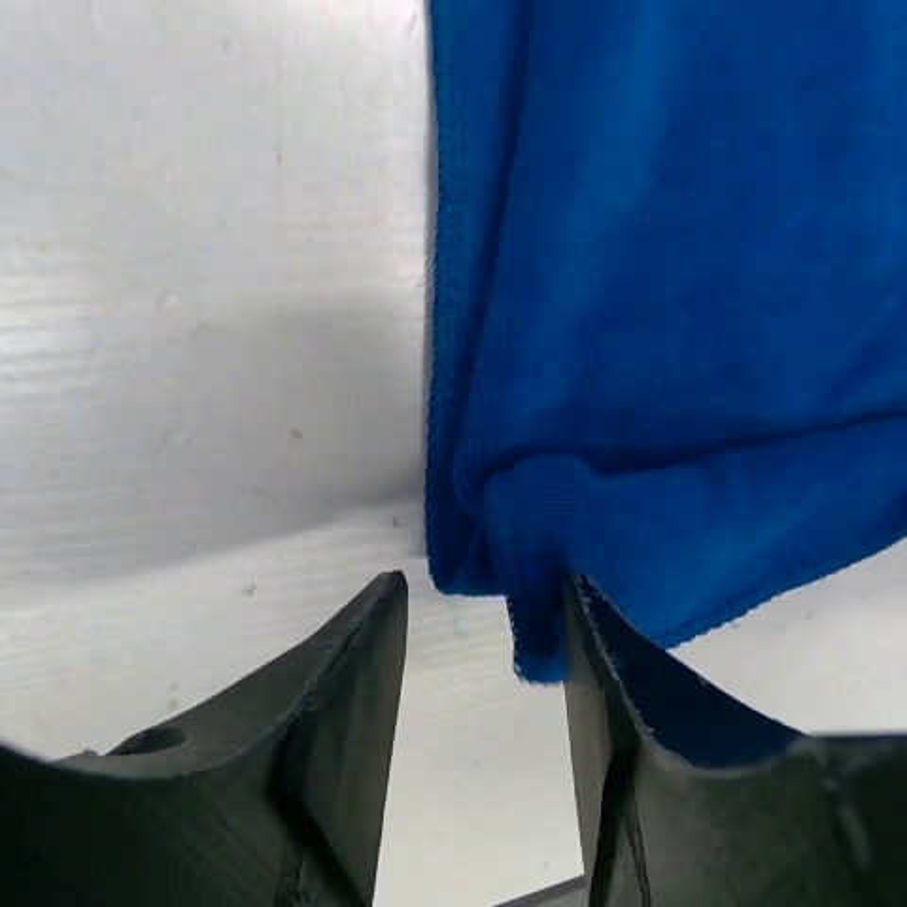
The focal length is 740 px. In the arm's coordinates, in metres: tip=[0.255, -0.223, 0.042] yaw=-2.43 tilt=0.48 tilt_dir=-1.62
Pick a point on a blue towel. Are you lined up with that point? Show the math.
Blue towel: pixel (713, 203)
Going straight down, the gripper lands at: (448, 511)
Gap right in the picture ≈ 0.061 m
Gap up in the picture ≈ 0.066 m
Picture right, in the arm's axes = (cos(yaw), sin(yaw)) = (cos(-2.43), sin(-2.43)) = (-0.757, -0.653)
Picture up, in the arm's axes = (-sin(yaw), cos(yaw)) = (0.653, -0.757)
Move = gap right * picture right + gap up * picture up = 0.061 * (-0.757, -0.653) + 0.066 * (0.653, -0.757) = (-0.003, -0.090) m
Target = tip + move = (0.255, -0.223) + (-0.003, -0.090) = (0.252, -0.313) m
Length of the move = sqrt((-0.003)^2 + (-0.090)^2) = 0.090 m
Lined up (within 0.02 m)? 0.090 >= 0.02, so no
